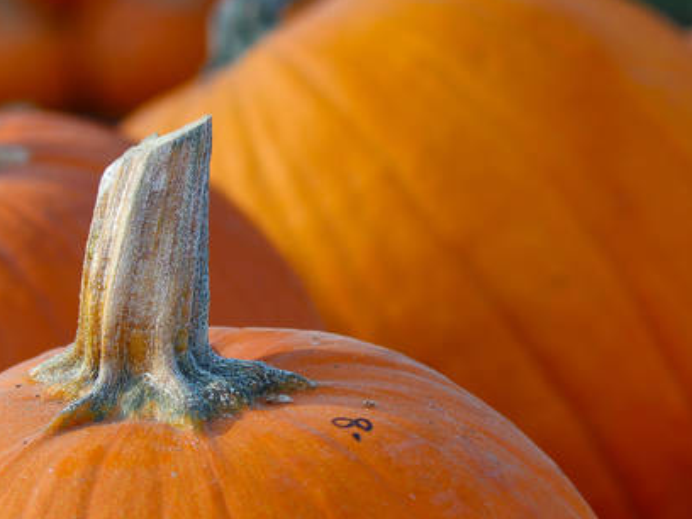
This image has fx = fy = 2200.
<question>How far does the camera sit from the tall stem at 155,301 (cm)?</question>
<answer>66.4</answer>
